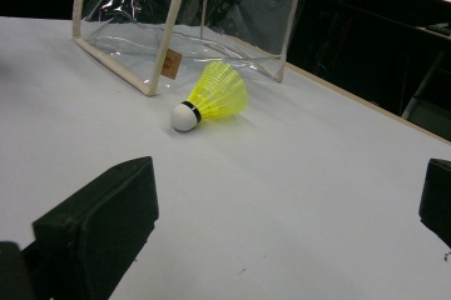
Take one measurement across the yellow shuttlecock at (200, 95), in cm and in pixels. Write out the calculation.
Actual size ≈ 6.9 cm
Edge pixels: (179, 104), (241, 81)
Size in the image = sqrt((241 - 179)^2 + (104 - 81)^2) = 66 px
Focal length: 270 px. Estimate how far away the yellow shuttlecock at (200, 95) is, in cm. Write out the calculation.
Distance = focal length * actual size / size in the image = 270 * 6.9 / 66 = 28.2 cm
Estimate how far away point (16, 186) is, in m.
0.18
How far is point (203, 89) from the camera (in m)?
0.28
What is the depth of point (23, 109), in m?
0.25
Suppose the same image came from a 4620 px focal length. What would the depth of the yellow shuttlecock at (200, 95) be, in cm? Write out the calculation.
Distance = focal length * actual size / size in the image = 4620 * 6.9 / 66 = 483.0 cm
